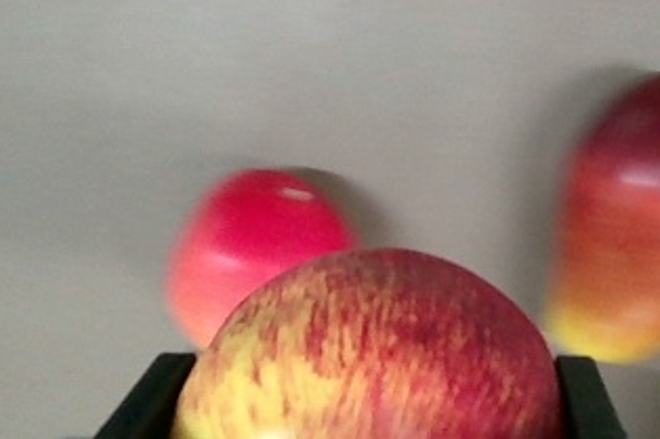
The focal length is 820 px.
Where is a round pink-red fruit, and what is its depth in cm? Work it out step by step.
Position in the image: (253, 236)
Endpoints: (167, 293), (322, 191)
Size in pixels = √((322 − 167)² + (293 − 191)²) = 186 px
Physical size ≈ 7.2 cm
Depth = focal length × physical size ÷ size in pixels = 820 × 7.2 ÷ 186 = 31.7 cm
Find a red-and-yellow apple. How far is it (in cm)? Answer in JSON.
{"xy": [366, 435], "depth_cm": 11.8}
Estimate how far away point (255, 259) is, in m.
0.309
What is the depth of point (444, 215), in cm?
36.9
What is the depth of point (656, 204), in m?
0.301
